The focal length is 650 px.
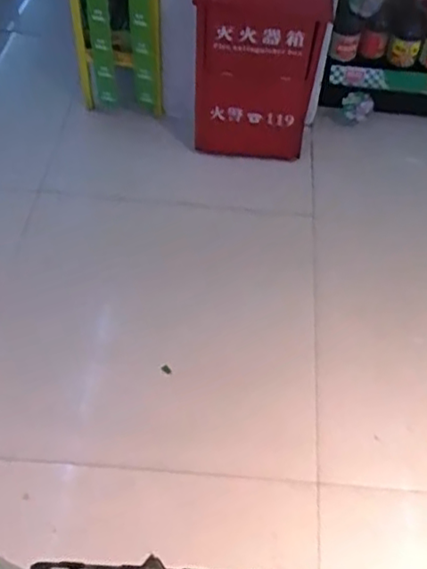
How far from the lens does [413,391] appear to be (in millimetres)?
1588

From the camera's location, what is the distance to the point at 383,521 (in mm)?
1384

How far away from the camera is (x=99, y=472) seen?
1.473 m

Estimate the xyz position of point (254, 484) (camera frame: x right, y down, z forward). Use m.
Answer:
(0.092, 0.443, 1.452)

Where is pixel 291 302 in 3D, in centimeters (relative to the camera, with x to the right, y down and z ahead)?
(27.3, 6.1, 225.2)

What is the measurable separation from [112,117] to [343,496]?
1.411 meters

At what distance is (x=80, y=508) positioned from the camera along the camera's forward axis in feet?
4.660

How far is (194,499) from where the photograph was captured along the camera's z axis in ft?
4.707

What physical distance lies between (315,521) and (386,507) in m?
0.161

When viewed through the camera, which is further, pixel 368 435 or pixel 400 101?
pixel 400 101

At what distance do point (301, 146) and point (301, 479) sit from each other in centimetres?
106.3

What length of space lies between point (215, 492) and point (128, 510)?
0.188m

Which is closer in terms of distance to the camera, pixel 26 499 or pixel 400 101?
pixel 26 499

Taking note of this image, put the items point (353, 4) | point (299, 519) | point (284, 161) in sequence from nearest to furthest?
1. point (299, 519)
2. point (353, 4)
3. point (284, 161)

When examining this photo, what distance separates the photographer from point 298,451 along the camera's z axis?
4.905 feet

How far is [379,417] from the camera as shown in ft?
5.046

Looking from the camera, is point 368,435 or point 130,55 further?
point 130,55

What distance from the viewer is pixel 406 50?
2.021 m

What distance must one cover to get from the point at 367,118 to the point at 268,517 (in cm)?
139.3

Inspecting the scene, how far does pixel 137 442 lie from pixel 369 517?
0.549 meters

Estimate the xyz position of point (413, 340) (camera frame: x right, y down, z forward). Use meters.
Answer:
(0.536, 0.151, 1.728)

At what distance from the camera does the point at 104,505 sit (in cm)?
142.8

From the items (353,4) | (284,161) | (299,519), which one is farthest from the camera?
(284,161)
